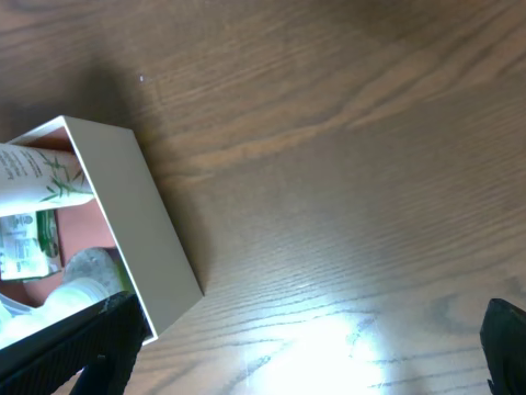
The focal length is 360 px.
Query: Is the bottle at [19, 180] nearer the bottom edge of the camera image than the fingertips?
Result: No.
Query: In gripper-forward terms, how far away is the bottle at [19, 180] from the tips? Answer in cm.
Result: 16.4 centimeters in the pointing direction.
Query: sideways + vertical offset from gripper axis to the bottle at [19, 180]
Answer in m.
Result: It's 0.210 meters left and 0.025 meters down in the gripper's frame.
